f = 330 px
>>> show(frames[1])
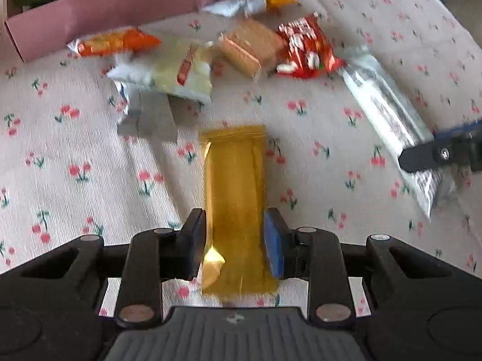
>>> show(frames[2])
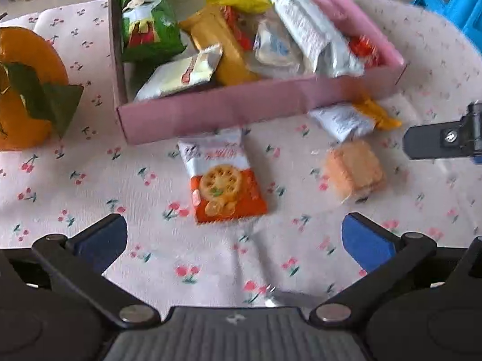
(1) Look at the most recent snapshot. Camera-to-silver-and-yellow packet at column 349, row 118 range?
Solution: 0.259 metres.
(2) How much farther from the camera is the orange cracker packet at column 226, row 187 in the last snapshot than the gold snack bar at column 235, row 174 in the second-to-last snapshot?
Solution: 0.054 metres.
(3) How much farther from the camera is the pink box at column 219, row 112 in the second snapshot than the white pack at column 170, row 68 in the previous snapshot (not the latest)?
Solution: 0.051 metres.
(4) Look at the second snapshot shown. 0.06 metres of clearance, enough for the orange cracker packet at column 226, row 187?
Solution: Yep.
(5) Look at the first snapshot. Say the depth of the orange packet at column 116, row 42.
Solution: 0.186 metres.
